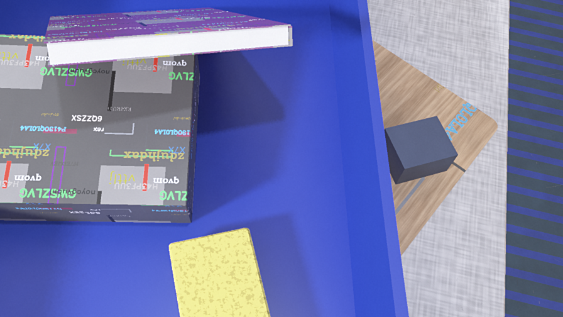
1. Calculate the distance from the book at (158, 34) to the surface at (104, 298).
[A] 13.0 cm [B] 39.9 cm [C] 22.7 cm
[C] 22.7 cm
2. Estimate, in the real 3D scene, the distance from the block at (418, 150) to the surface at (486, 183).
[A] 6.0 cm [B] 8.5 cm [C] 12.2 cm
[B] 8.5 cm
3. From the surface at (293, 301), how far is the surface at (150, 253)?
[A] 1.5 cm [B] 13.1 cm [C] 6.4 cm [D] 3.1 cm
[B] 13.1 cm
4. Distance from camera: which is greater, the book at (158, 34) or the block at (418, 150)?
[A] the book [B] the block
[B] the block
